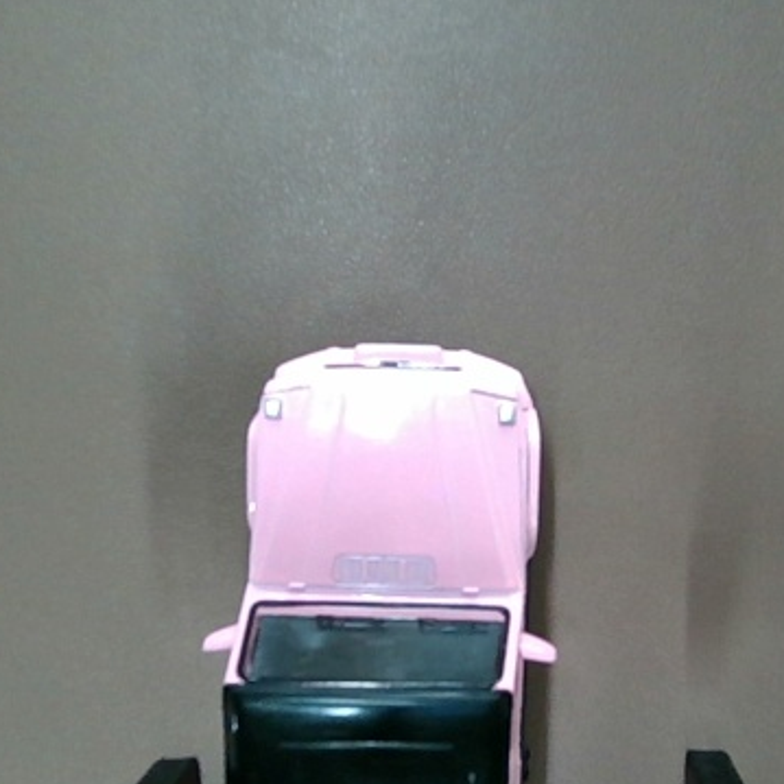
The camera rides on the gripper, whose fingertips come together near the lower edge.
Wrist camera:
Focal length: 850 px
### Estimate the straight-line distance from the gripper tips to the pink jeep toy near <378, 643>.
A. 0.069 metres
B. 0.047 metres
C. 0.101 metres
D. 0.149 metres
B.

